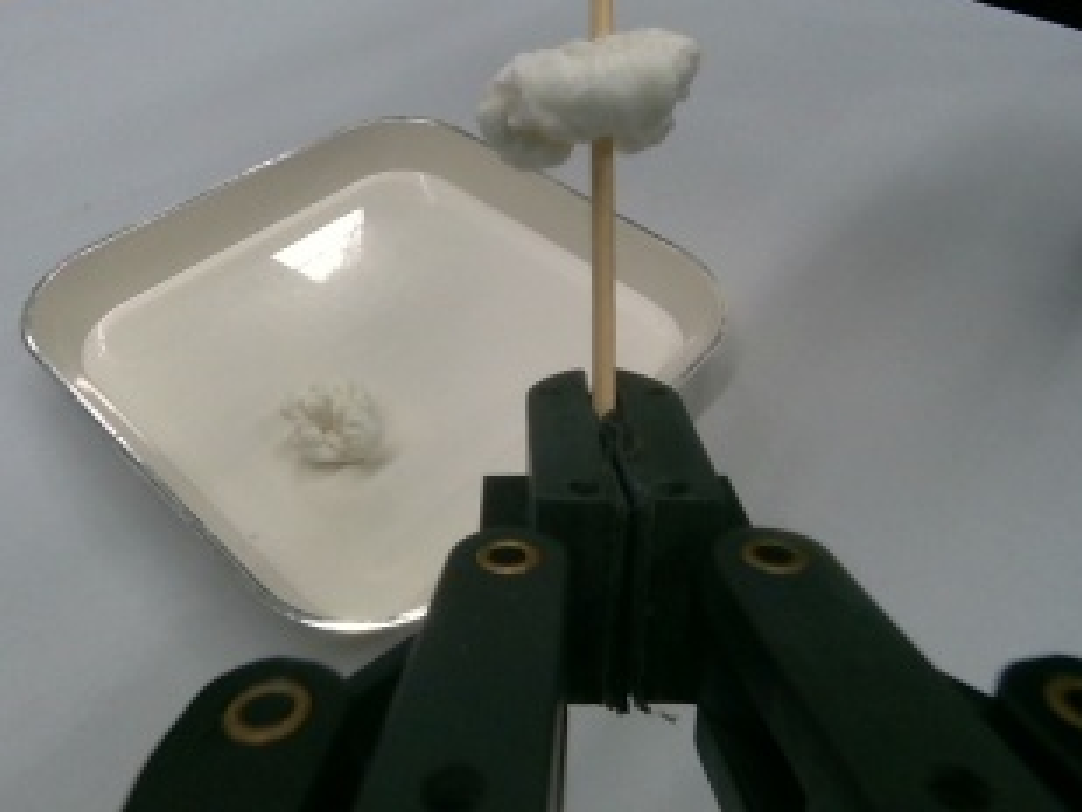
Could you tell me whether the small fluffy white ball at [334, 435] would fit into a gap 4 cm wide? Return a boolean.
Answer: true
